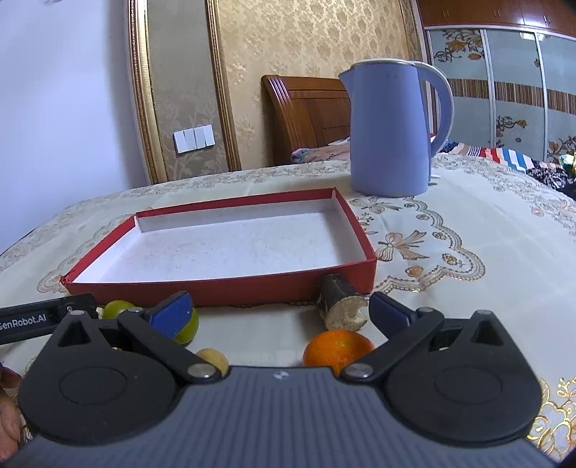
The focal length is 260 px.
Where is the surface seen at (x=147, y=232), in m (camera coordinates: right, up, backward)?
(-0.217, -0.007, -0.399)

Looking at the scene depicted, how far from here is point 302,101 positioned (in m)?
1.32

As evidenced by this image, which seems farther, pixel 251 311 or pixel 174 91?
pixel 174 91

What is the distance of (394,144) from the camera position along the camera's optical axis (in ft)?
1.29

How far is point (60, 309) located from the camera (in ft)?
0.46

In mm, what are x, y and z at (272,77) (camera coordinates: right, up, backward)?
(-39, 760, -1213)

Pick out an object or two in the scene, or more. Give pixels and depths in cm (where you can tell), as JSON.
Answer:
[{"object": "orange", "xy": [337, 346], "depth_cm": 13.9}, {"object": "small yellowish fruit", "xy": [213, 357]}]

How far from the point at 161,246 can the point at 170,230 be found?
0.160ft

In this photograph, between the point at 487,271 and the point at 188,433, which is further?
the point at 487,271

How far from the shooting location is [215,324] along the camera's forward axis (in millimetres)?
208

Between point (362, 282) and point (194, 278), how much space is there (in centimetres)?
17.0

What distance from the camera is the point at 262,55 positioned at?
1195 mm

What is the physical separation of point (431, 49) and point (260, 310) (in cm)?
398.2

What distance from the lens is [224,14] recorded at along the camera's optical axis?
987mm

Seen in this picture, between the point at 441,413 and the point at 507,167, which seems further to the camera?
the point at 507,167

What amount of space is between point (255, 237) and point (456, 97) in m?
3.67

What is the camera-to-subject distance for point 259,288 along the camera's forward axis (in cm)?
21.2

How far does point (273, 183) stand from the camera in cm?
56.9
